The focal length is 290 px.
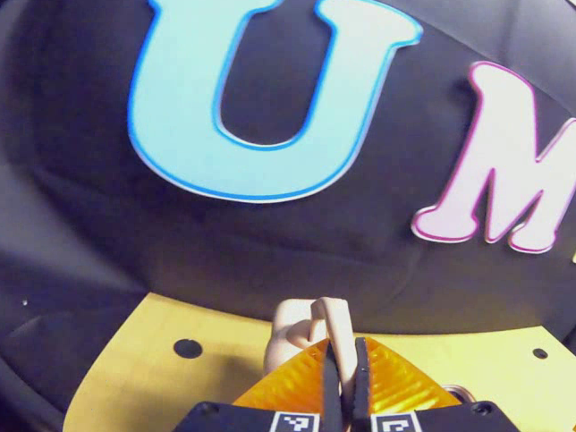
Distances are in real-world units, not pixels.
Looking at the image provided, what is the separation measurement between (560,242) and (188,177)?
68.7cm

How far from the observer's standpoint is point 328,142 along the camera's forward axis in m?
0.32

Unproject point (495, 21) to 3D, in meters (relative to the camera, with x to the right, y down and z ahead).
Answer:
(0.276, -0.323, 0.233)

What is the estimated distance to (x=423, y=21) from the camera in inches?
9.89

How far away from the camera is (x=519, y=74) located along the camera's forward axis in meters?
0.27

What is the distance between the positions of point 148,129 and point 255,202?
17.6 cm

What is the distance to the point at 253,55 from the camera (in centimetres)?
28.2

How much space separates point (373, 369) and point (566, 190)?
0.53 metres

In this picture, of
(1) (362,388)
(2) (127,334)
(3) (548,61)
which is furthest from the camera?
(2) (127,334)

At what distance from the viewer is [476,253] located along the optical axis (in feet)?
1.34

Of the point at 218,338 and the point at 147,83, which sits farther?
the point at 218,338

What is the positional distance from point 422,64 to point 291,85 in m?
0.17

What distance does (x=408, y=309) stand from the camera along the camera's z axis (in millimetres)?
484

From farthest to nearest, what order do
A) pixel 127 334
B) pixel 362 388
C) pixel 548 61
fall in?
pixel 127 334 > pixel 548 61 > pixel 362 388

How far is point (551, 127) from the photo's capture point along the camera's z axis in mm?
290

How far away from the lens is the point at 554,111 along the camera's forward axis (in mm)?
280

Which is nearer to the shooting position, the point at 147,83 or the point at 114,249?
the point at 147,83

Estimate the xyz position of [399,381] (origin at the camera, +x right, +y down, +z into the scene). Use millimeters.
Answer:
(38, 72, 85)

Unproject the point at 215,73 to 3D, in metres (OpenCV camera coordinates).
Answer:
(-0.091, -0.178, 0.282)

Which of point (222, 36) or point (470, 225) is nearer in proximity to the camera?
point (222, 36)

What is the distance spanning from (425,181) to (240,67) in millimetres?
291

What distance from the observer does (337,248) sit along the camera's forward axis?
41.2 cm

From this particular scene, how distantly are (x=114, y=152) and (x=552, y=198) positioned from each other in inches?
28.07
